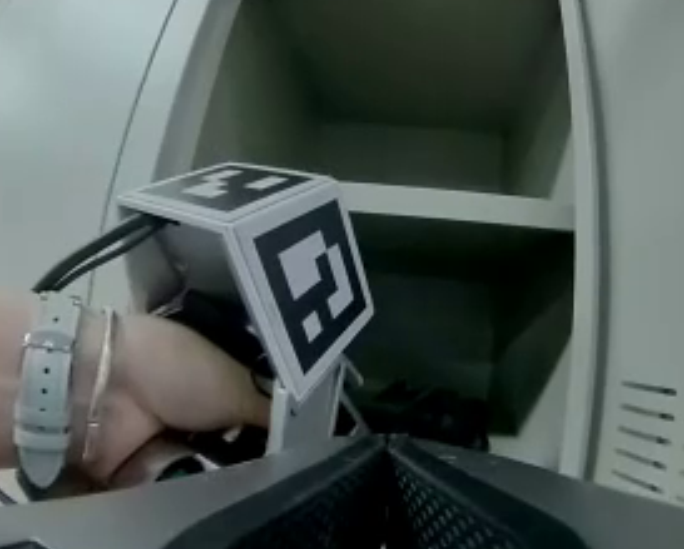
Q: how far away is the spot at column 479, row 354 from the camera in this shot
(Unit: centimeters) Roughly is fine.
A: 55 cm
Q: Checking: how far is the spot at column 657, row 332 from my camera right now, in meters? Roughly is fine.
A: 0.13 m
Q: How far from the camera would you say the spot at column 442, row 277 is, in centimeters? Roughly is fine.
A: 57 cm
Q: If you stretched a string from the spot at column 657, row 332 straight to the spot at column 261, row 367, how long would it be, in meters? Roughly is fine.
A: 0.17 m
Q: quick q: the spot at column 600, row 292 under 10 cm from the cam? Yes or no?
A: No
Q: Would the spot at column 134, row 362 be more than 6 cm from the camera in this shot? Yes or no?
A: Yes
